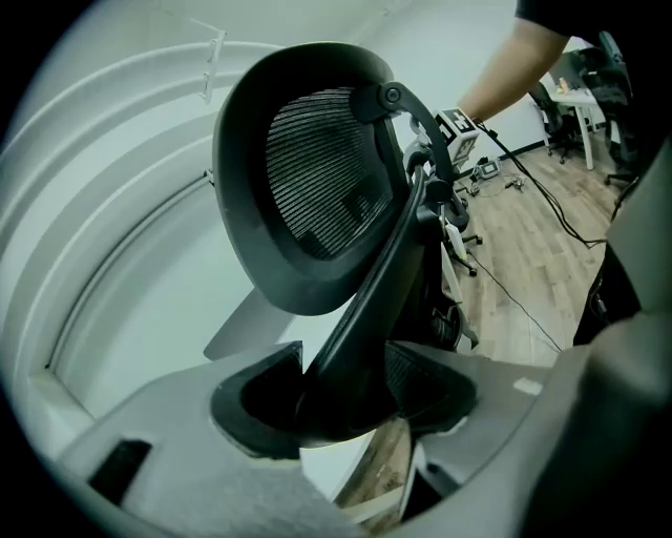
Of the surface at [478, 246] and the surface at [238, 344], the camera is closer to the surface at [238, 344].
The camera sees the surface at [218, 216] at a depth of 33 in.
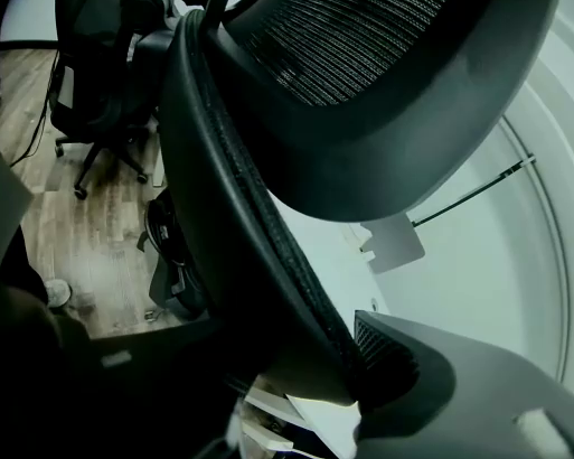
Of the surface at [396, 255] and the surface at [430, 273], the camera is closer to the surface at [396, 255].
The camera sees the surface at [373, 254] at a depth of 25 in.
